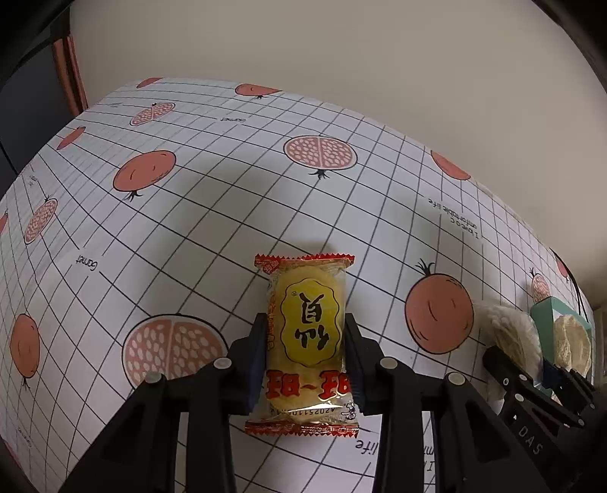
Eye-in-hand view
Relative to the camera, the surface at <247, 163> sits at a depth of 7.5 inches.
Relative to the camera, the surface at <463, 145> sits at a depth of 9.1 inches.
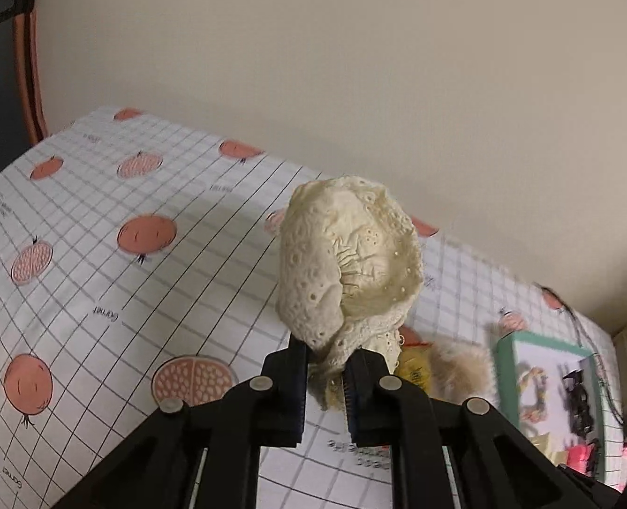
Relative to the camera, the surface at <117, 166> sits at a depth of 13.6 inches.
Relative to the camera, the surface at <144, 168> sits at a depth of 14.0 inches.
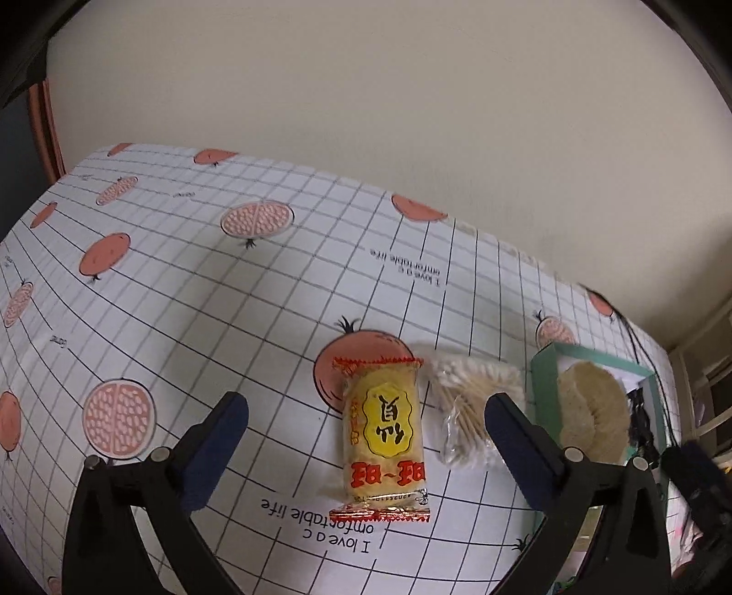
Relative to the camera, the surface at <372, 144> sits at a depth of 11.3 inches.
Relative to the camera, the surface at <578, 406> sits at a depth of 5.6 inches.
